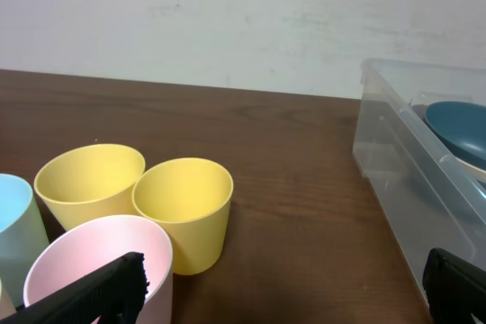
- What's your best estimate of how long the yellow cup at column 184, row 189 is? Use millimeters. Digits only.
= 95
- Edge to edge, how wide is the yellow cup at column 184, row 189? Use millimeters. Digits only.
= 63
